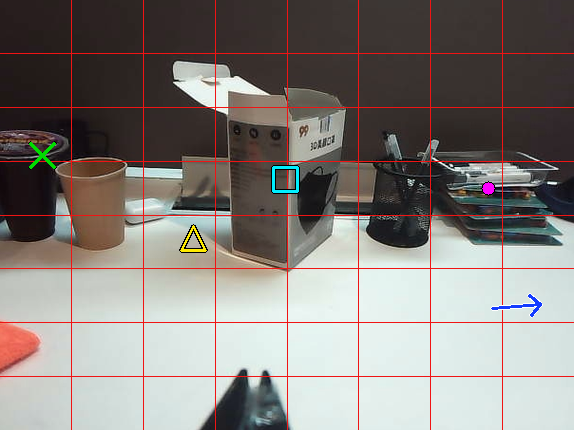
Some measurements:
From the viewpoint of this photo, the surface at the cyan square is 449 mm away.
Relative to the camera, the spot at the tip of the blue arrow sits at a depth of 451 mm.
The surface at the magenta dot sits 627 mm from the camera.
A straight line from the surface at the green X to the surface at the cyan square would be 271 mm long.
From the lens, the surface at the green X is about 482 mm away.
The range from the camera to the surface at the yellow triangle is 557 mm.
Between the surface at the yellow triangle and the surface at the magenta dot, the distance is 427 mm.
